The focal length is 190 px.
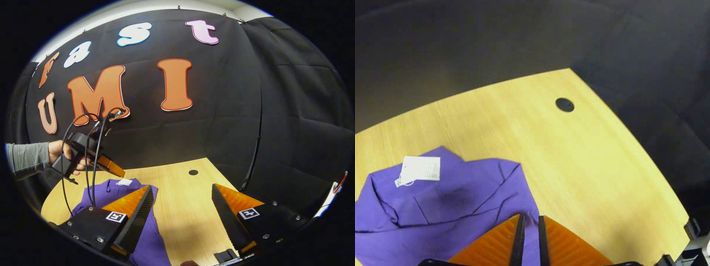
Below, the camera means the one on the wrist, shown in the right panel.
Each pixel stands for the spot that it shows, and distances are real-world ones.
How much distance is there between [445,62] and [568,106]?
380 mm

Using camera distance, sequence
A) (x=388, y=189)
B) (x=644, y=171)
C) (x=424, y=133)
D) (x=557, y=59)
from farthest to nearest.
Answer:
(x=557, y=59), (x=644, y=171), (x=424, y=133), (x=388, y=189)

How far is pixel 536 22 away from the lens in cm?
34.7

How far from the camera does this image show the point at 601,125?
0.550 m

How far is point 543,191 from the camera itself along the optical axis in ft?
1.277

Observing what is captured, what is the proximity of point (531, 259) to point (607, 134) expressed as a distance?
435 millimetres

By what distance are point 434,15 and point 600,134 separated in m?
0.521

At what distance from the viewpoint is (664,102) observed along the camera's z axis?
67.6 centimetres

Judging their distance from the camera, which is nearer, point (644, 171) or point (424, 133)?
point (424, 133)

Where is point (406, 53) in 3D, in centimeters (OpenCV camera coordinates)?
(-22.7, -16.7, 25.5)

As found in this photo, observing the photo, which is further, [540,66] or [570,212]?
[540,66]

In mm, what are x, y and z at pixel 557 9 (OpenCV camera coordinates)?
(55, -312, 327)

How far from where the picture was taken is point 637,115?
820mm

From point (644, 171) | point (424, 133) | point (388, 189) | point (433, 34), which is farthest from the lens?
point (644, 171)

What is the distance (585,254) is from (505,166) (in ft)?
1.074

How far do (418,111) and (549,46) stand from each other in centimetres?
40.9

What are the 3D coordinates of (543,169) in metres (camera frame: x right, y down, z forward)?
(0.025, 0.096, 0.423)

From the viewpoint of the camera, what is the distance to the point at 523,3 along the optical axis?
0.278m

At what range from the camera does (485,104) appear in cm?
50.5

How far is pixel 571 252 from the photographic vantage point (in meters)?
0.085

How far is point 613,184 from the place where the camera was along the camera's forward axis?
0.433 meters

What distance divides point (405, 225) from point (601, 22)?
0.755m

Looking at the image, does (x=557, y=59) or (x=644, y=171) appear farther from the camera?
(x=557, y=59)
